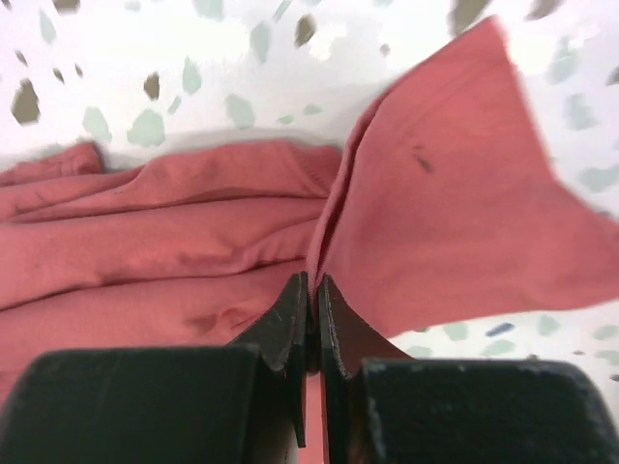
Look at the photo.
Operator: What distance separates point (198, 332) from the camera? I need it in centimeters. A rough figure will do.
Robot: ~20 centimeters
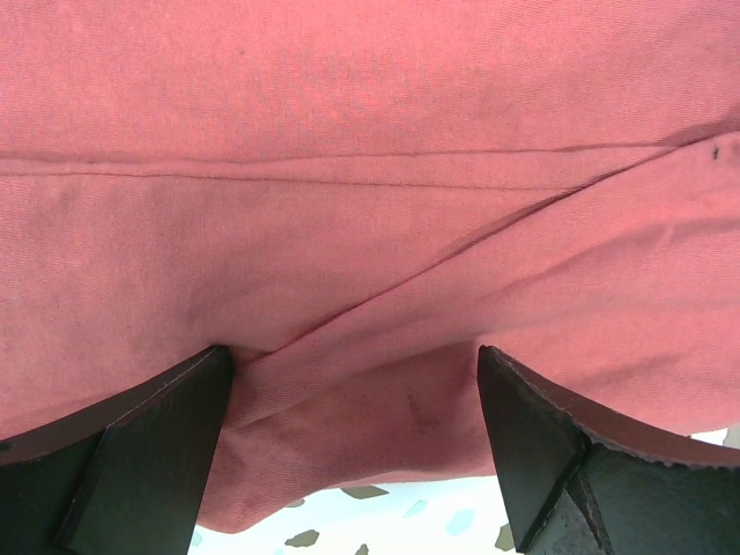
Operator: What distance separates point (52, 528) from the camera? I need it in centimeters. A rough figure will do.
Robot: ~7 centimeters
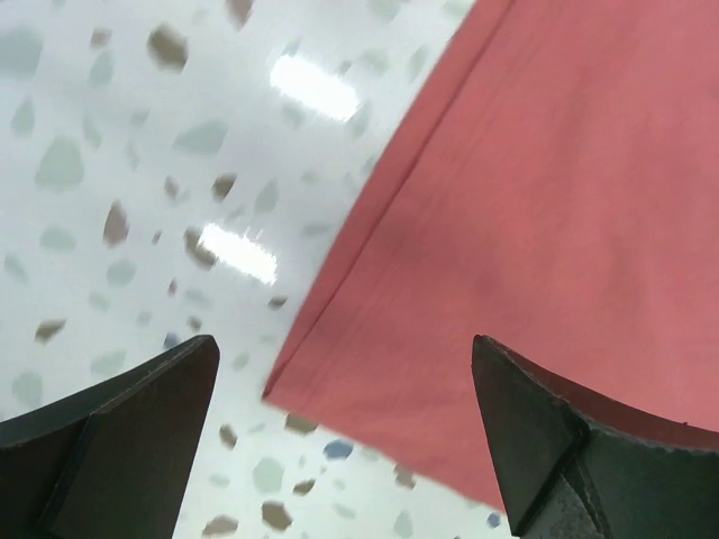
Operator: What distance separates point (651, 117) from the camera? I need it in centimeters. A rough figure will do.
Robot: ~20 centimeters
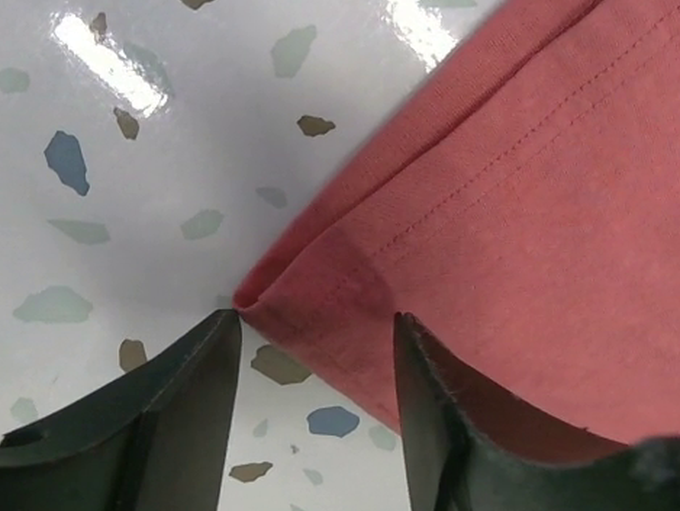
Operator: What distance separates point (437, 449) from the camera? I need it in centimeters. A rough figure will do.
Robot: ~9 centimeters
